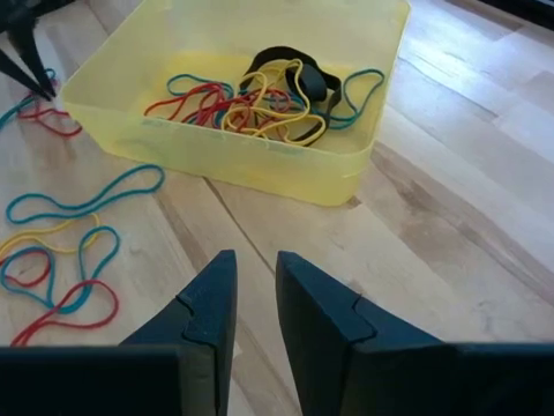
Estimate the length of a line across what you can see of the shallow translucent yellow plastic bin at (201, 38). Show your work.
Actual size ≈ 25.8 cm
Edges: (106, 41), (382, 108)
Apparent size = √((382 - 106)² + (108 - 41)²) = 284 px
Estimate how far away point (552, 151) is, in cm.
28.0
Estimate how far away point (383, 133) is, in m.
0.316
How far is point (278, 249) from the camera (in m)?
0.270
